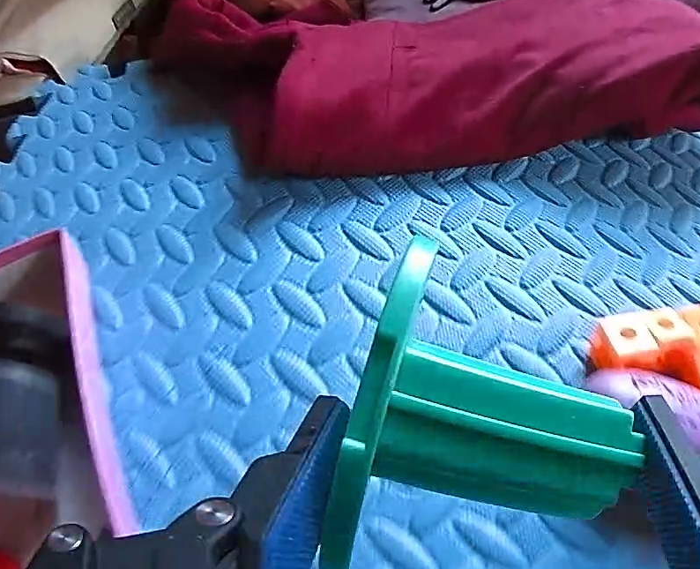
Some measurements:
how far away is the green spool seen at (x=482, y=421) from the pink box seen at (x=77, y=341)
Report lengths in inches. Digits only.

6.3

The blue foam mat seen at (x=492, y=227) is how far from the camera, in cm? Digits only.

26.0

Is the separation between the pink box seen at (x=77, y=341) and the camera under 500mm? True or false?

true

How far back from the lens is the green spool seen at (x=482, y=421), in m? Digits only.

0.099

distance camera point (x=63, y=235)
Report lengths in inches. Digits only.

8.7

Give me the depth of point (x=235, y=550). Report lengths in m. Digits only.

0.075

